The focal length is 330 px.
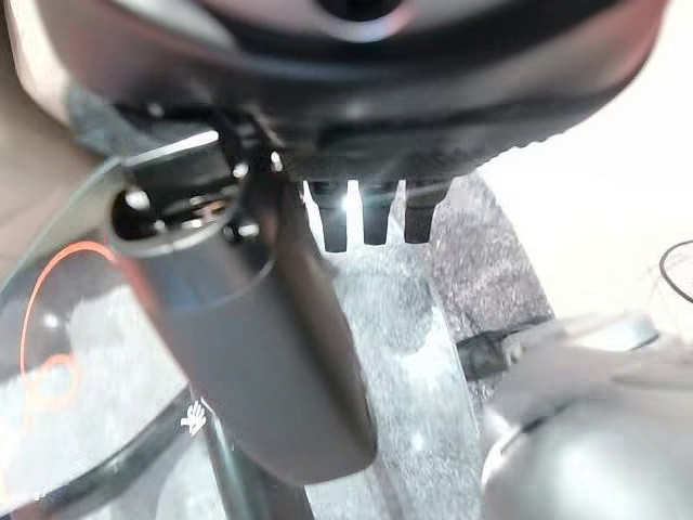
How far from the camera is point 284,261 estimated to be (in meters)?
0.06

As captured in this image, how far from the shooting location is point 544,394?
0.503 ft

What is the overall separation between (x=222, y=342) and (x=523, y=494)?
0.12m

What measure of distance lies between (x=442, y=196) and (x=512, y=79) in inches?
2.72

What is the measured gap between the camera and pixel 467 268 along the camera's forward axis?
1.900ft

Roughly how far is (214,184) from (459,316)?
22.76 inches

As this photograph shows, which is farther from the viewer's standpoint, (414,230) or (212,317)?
(414,230)

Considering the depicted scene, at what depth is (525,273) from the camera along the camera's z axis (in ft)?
1.84

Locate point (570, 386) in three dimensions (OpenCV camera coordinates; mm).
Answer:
(103, 52, 147)

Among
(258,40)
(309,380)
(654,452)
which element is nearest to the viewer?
(258,40)

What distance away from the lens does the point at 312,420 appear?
0.247ft

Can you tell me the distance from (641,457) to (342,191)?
124mm

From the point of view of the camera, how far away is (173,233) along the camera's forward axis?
0.05 metres

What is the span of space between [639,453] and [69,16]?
0.529 ft

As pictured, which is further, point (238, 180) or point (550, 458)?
point (550, 458)

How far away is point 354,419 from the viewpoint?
0.08 meters

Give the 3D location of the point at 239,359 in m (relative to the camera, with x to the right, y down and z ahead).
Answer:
(-0.020, 0.017, 0.063)

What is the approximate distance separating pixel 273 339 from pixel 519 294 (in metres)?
0.59

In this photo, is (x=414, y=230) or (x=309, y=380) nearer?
(x=309, y=380)

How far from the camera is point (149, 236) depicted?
53mm

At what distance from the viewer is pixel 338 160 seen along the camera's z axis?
0.07m

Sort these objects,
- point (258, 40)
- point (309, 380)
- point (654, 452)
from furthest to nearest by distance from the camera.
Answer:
point (654, 452) > point (309, 380) > point (258, 40)

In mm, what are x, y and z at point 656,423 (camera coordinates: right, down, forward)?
(103, 50, 104)
